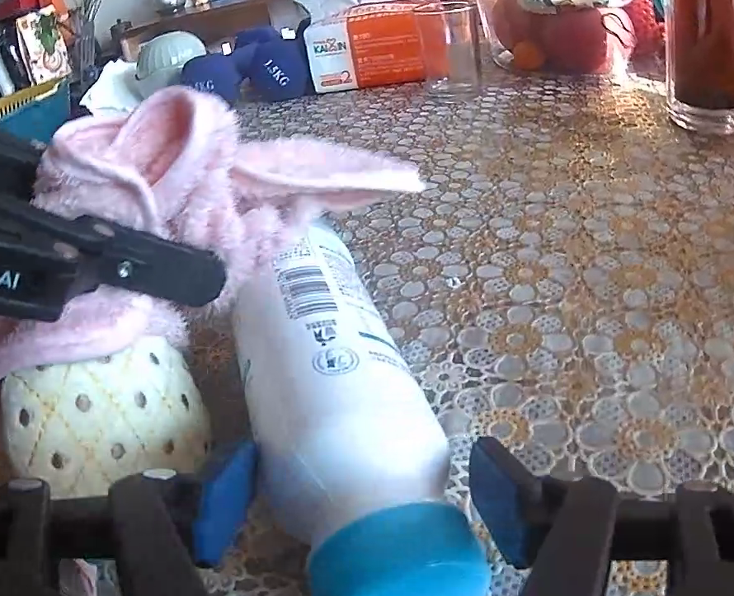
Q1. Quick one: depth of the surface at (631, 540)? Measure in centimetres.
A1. 8.6 centimetres

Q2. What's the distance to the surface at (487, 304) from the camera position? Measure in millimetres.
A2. 258 millimetres

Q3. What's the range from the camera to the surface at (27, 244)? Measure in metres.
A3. 0.134 metres

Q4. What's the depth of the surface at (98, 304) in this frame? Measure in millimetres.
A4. 173 millimetres

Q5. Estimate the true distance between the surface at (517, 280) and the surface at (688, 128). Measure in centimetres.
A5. 23.0 centimetres

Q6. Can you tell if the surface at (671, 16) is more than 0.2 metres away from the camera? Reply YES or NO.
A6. YES

